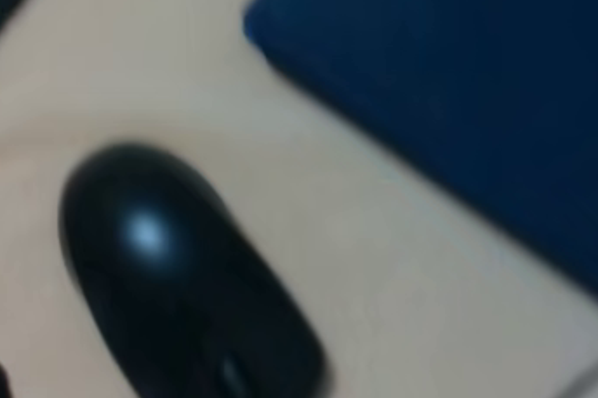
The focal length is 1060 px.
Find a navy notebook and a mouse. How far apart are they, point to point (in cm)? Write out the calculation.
Navy notebook: pixel (558, 7), depth ≈ 38.6 cm
Mouse: pixel (204, 329), depth ≈ 33.8 cm
Offset across the image ≈ 16.3 cm
Depth offset = 38.6 - 33.8 = 4.8 cm
Straight-line distance = √(offset across the image² + depth offset²) = √(16.3² + 4.8²) = 17.0 cm
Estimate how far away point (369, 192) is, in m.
0.382
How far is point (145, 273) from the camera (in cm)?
33.7
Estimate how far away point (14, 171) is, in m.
0.373
